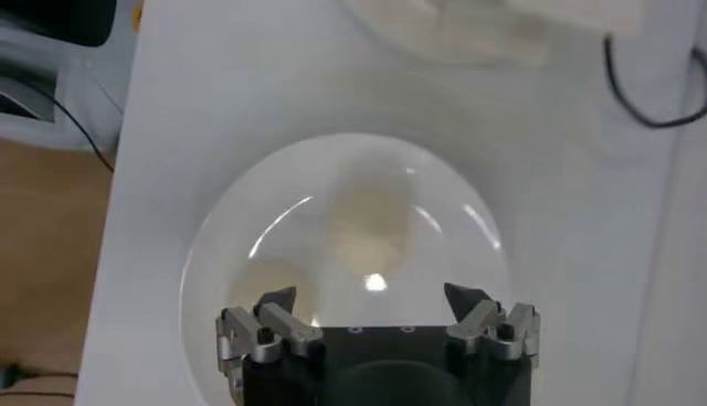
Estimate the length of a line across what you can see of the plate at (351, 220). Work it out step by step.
Actual size: about 28.7 cm
Opposite edges: (181, 303), (479, 195)
Size in the image = sqrt((479 - 181)^2 + (303 - 195)^2) = 317 px
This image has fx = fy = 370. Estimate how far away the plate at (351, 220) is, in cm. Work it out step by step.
Distance = focal length * actual size / size in the image = 370 * 28.7 / 317 = 33.5 cm
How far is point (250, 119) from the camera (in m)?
0.331
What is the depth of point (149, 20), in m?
0.311
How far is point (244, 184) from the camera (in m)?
0.310
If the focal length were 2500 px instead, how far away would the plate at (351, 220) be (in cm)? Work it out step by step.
Distance = focal length * actual size / size in the image = 2500 * 28.7 / 317 = 226.3 cm
